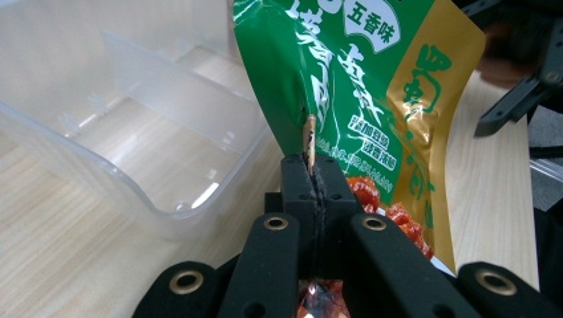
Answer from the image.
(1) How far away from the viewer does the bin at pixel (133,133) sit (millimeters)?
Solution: 220 millimetres.
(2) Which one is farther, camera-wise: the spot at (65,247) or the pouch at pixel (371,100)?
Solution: The spot at (65,247).
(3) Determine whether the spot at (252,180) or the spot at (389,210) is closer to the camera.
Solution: The spot at (389,210).
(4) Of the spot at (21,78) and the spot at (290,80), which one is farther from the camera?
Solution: The spot at (21,78).
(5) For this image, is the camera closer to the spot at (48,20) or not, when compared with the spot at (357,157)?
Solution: Nope.
